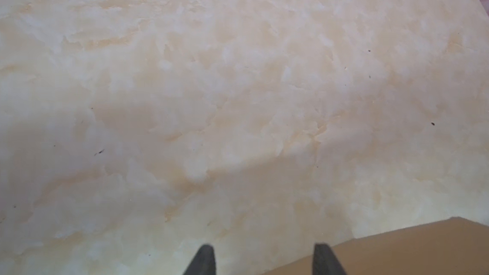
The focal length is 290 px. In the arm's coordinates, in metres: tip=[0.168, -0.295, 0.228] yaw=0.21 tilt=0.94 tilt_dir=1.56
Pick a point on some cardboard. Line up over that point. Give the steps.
Cardboard: pixel (462, 247)
Spot straight below the gripper: (201, 245)
Gap right in the picture ≈ 0.134 m
Gap up in the picture ≈ 0.000 m
Picture right, in the arm's axes = (cos(yaw), sin(yaw)) = (cos(0.21), sin(0.21)) = (0.978, 0.208)
Picture up, in the arm's axes = (-sin(yaw), cos(yaw)) = (-0.208, 0.978)
Move = gap right × picture right + gap up × picture up = 0.134 × (0.978, 0.208) + 0.000 × (-0.208, 0.978) = (0.131, 0.028) m
Target = tip + move = (0.168, -0.295) + (0.131, 0.028) = (0.299, -0.267) m
Distance to move = √(0.131² + 0.028²) = 0.134 m
Lined up to begin with (within 0.02 m)? 0.134 ≥ 0.02, so no
